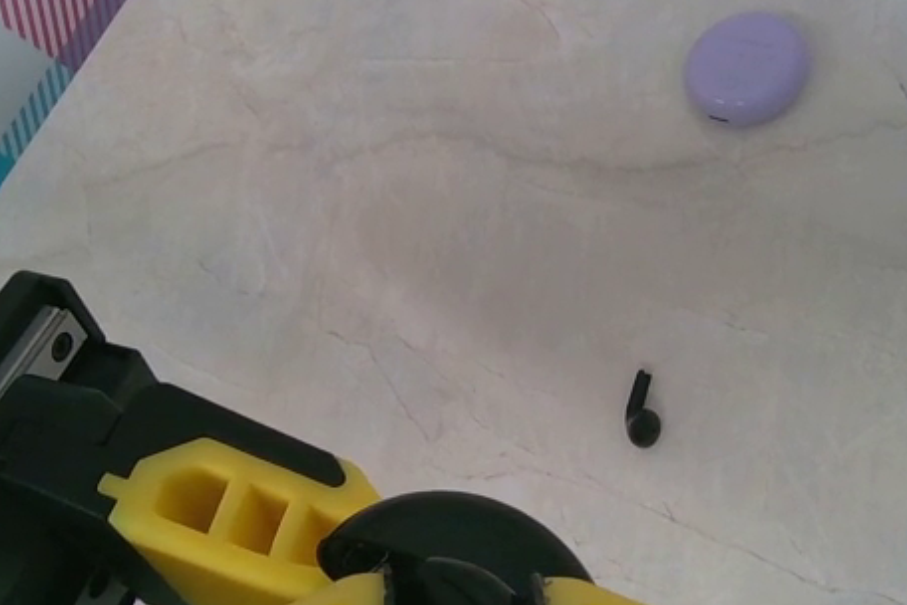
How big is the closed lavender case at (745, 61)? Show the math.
Real size ~ 5.0 cm
Endpoints: (731, 17), (766, 123)
Apparent size = sqrt((766 - 731)**2 + (123 - 17)**2) = 112 px
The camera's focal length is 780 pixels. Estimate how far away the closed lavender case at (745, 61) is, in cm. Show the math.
Depth = focal length * real size / apparent size = 780 * 5.0 / 112 = 34.8 cm
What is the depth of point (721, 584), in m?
0.29
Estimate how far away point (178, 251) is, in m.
0.47
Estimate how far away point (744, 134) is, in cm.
33.6
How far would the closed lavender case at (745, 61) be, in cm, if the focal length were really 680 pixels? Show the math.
Depth = focal length * real size / apparent size = 680 * 5.0 / 112 = 30.4 cm
